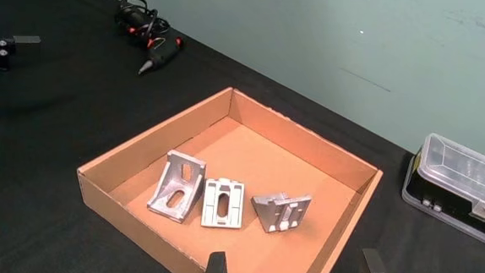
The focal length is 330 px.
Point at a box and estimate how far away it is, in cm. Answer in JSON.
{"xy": [248, 144], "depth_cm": 39.0}
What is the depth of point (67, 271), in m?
0.236
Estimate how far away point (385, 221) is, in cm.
35.1
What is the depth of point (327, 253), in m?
0.272
